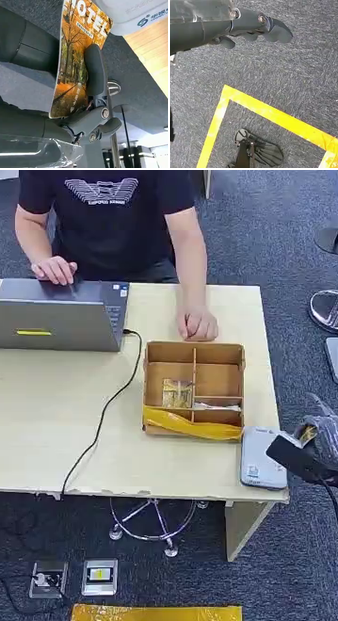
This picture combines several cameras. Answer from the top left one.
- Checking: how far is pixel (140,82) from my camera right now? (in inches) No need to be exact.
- Close to 64 inches.
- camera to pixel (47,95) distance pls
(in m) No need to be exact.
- Looks like 1.78 metres.
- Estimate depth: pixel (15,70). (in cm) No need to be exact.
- 136 centimetres, roughly.
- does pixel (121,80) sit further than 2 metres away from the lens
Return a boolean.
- False
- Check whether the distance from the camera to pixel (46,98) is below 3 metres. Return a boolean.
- True
